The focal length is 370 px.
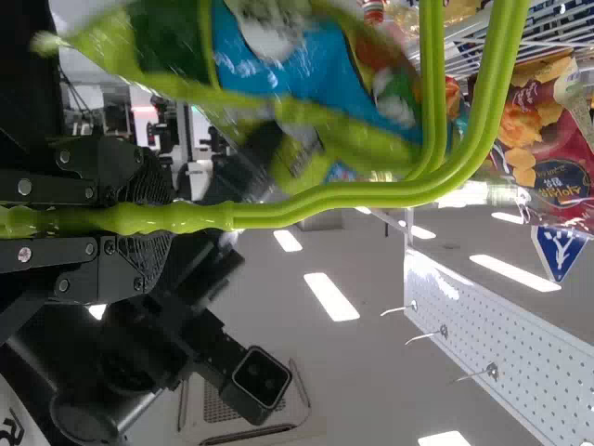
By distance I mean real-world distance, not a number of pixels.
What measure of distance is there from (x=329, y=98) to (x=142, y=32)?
0.086 m

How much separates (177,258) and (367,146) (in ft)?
0.497

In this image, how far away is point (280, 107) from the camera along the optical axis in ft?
0.557

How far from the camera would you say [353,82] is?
0.162 m

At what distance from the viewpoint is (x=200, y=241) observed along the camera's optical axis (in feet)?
0.858

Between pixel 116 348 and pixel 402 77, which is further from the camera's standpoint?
pixel 116 348

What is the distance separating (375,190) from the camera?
0.444ft

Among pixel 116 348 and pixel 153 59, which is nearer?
pixel 153 59

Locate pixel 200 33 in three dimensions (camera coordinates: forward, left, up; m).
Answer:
(0.154, 0.041, 0.079)

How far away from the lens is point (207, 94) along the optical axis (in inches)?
6.54

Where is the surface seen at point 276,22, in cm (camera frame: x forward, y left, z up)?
(15.5, 0.9, 8.4)

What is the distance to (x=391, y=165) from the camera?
0.534 feet

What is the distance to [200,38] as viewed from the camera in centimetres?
15.5

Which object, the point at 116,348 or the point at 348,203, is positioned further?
the point at 116,348

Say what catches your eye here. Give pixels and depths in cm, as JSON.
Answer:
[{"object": "basket handle", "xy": [316, 200], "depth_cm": 14.0}]

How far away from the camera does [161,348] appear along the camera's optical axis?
0.802 feet

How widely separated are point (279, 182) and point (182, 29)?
0.085 meters
